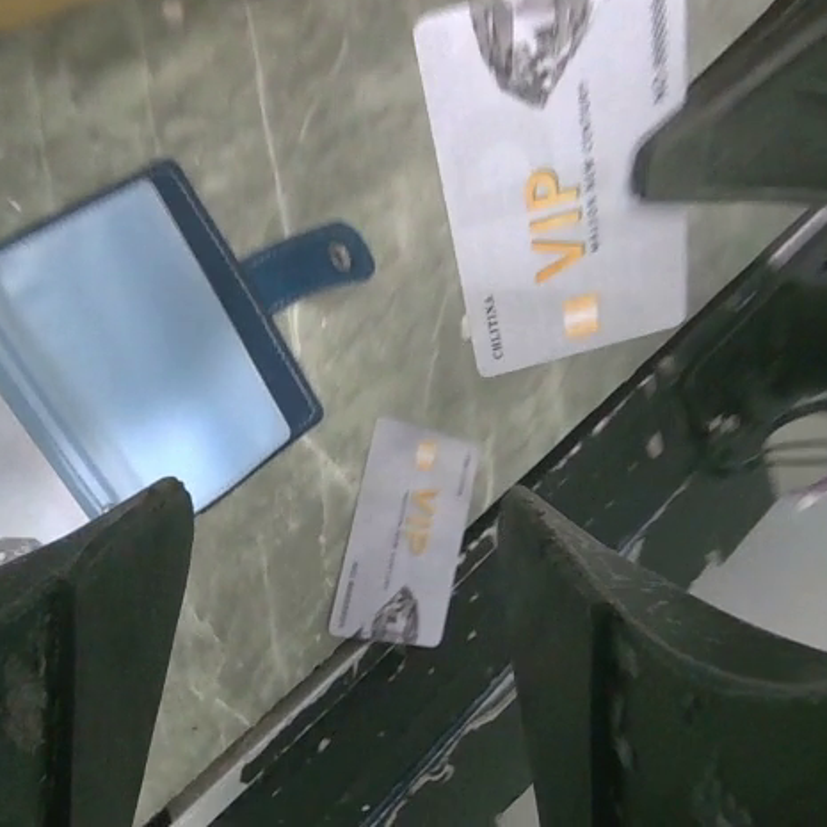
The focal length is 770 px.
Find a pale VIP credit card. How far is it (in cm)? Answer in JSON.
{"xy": [422, 463], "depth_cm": 31.2}
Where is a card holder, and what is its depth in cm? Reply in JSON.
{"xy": [75, 372], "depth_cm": 22.7}
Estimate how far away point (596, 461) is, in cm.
36.7
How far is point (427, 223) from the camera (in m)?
0.310
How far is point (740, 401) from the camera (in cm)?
40.8
